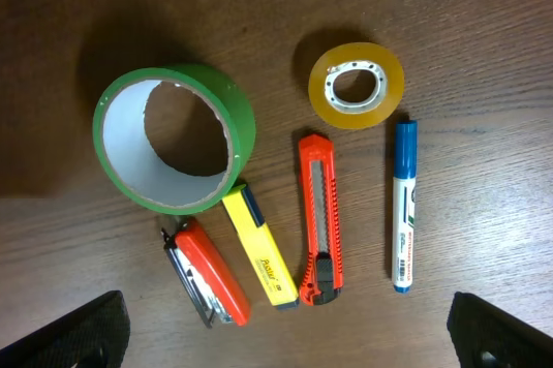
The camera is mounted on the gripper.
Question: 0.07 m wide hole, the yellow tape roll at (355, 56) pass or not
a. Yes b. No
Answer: a.

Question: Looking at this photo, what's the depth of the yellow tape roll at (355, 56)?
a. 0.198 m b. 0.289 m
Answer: a.

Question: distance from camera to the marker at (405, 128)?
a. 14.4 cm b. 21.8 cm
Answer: b.

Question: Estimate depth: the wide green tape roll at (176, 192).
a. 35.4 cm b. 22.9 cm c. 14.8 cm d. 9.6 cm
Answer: b.

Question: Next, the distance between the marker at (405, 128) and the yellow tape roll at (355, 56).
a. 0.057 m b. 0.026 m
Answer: a.

